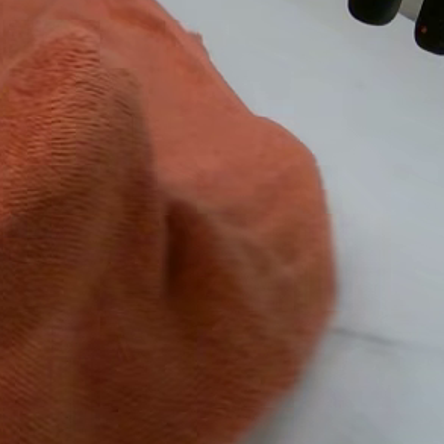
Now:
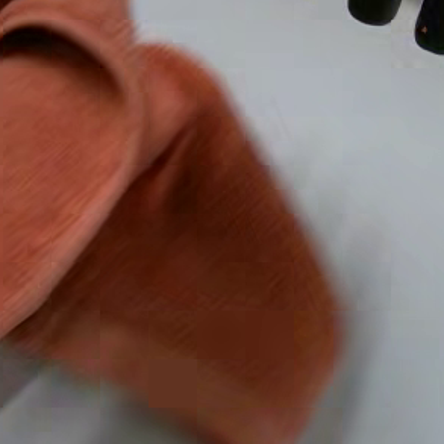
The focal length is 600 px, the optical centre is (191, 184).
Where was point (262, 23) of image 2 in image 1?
[428, 108]
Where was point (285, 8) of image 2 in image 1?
out of view
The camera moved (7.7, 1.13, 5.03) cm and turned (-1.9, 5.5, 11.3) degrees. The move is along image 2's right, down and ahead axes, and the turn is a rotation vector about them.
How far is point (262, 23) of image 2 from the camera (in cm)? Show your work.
In image 1: (428, 108)
Lens distortion: small
With the camera's turn undone = (428, 108) rotated by (1.9, -5.5, -11.3) degrees = (345, 52)
Disparity in x = 345 - 262 = 83 px
Pixels from centre = 345 - 191 = 154 px
Depth = (focal length × move right - pixels from centre × move ahead) / disparity = (600 × 7.7 - 154 × 5.03) / 83 = (4620 - 774.62) / 83 = 3845.38 / 83 = 46.3 cm
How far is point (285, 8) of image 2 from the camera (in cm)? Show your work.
In image 1: out of view, so can't triangulate
Estimated depth ≈ 50.5 cm
